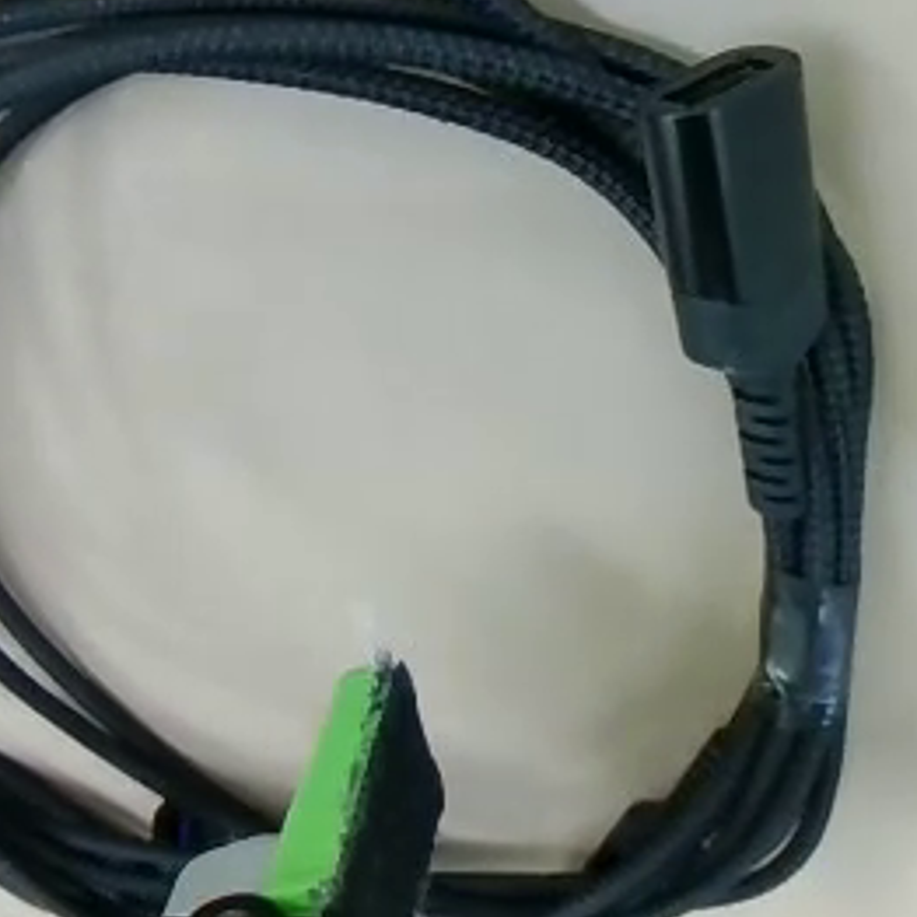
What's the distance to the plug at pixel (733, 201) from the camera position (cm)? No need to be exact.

approx. 12 centimetres

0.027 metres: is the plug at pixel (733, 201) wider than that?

nope

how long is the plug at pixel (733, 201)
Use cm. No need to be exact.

approx. 3 centimetres

